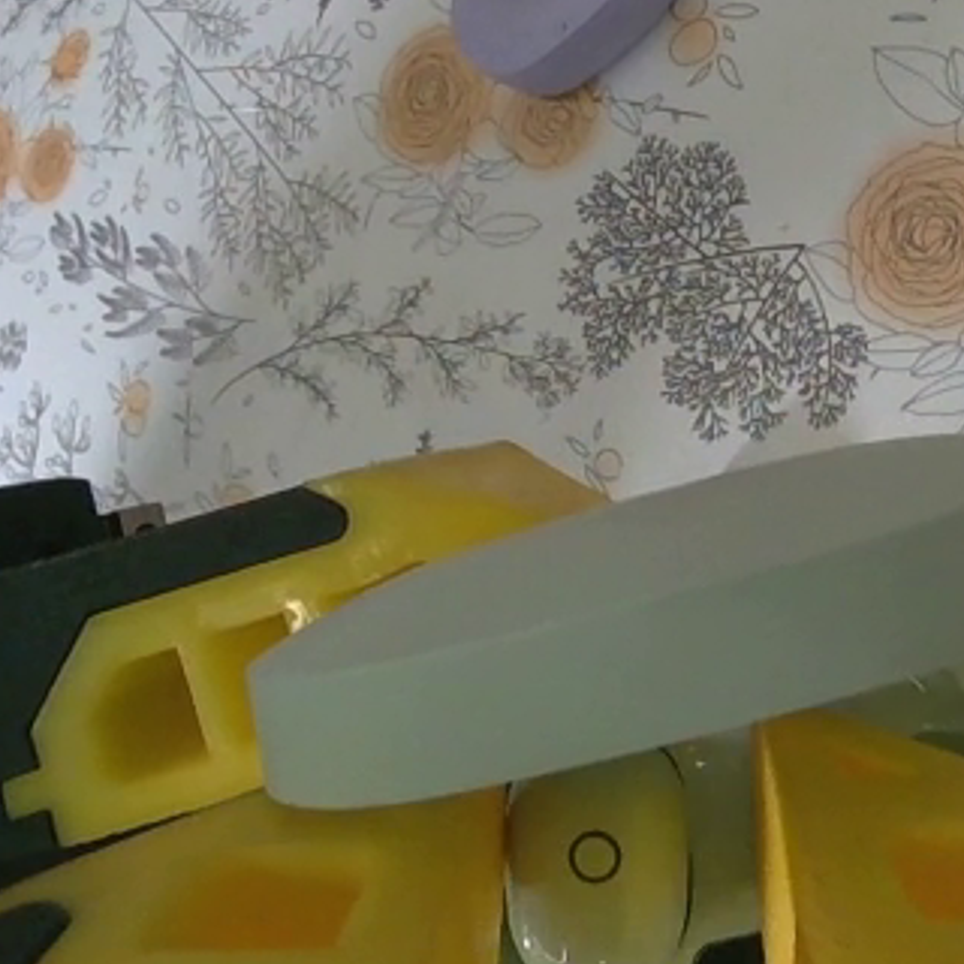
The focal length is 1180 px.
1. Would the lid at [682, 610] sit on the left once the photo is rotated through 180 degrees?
Yes
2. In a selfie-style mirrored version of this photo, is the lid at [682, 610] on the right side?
No
